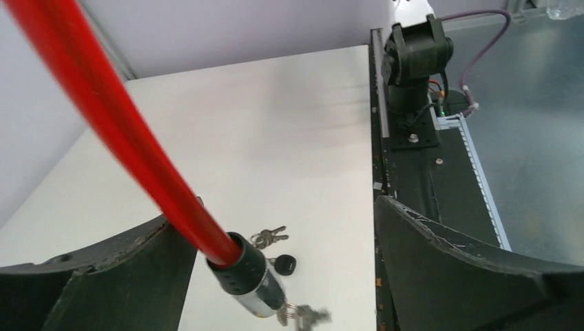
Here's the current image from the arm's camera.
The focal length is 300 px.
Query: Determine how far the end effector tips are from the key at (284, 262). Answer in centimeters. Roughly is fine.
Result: 26 centimetres
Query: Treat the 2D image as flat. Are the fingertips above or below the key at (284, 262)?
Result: above
